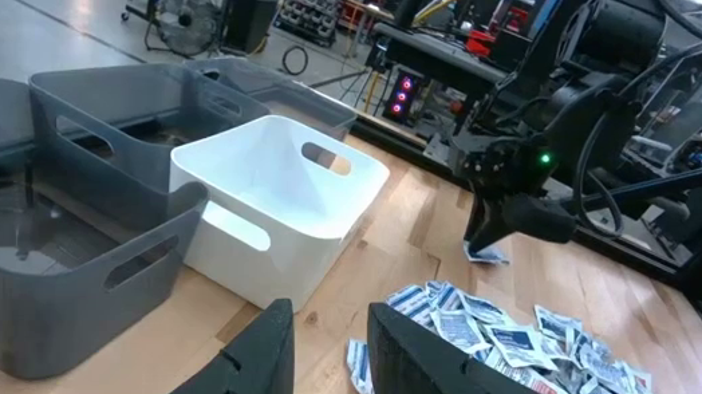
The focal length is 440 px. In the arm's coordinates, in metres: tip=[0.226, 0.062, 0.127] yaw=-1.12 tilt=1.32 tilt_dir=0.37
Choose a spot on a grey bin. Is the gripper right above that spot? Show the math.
Grey bin: at (22, 239)
Spot straight below the gripper: below the picture
Error right in the picture: about -0.179 m
Error up in the picture: about 0.198 m
Picture right, in the arm's axes = (cos(yaw), sin(yaw)) = (cos(-1.12), sin(-1.12)) = (0.436, -0.900)
Picture up, in the arm's axes = (-sin(yaw), cos(yaw)) = (0.900, 0.436)
Move = error right * picture right + error up * picture up = -0.179 * (0.436, -0.900) + 0.198 * (0.900, 0.436) = (0.100, 0.247) m
Goal = tip + move = (0.226, 0.062) + (0.100, 0.247) = (0.326, 0.309) m
Distance to move = sqrt(0.100^2 + 0.247^2) = 0.266 m
Lined up (within 0.02 m)? 0.266 >= 0.02, so no
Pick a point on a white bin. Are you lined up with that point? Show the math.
White bin: at (287, 207)
Spot straight below the gripper: below the picture
Error right in the picture: about 0.032 m
Error up in the picture: about 0.335 m
Picture right, in the arm's axes = (cos(yaw), sin(yaw)) = (cos(-1.12), sin(-1.12)) = (0.436, -0.900)
Picture up, in the arm's axes = (-sin(yaw), cos(yaw)) = (0.900, 0.436)
Move = error right * picture right + error up * picture up = 0.032 * (0.436, -0.900) + 0.335 * (0.900, 0.436) = (0.315, 0.117) m
Goal = tip + move = (0.226, 0.062) + (0.315, 0.117) = (0.541, 0.179) m
Distance to move = sqrt(0.315^2 + 0.117^2) = 0.336 m
Lined up (within 0.02 m)? 0.336 >= 0.02, so no
